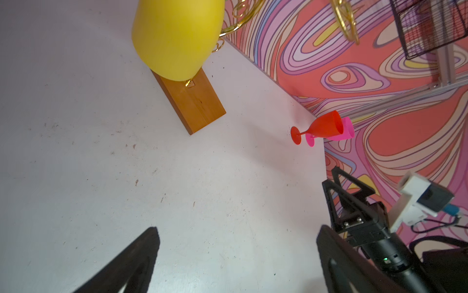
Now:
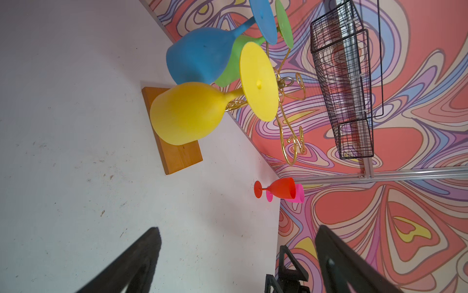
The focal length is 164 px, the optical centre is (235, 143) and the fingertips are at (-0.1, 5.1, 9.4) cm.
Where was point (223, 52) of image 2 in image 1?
out of view
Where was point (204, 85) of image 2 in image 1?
out of view
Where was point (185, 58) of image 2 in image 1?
out of view
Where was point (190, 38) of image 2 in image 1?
out of view
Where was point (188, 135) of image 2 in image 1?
[188, 61]
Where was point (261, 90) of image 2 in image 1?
out of view
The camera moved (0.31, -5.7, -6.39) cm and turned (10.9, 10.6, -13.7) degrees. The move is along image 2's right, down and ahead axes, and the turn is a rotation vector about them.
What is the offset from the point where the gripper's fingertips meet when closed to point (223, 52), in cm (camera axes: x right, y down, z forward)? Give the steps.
Match in image 1: out of view, so can't triangulate
Depth by eye: about 24.7 cm
Right of the camera: about -1.9 cm
Down from the camera: about -12.8 cm
Offset = (right, down, depth) - fingertips = (-1.9, -12.8, 24.7) - (-0.1, 5.1, 9.4) = (-1.8, -17.9, 15.3) cm
Would the fingertips close on that exact spot? no
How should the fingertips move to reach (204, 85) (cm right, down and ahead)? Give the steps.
Match in image 1: out of view, so can't triangulate
Depth by eye: about 21.6 cm
Right of the camera: about -4.2 cm
Down from the camera: about -7.2 cm
Offset = (right, down, depth) - fingertips = (-4.2, -7.2, 21.6) - (-0.1, 5.1, 9.4) = (-4.1, -12.3, 12.2) cm
Would the fingertips close on that exact spot? no
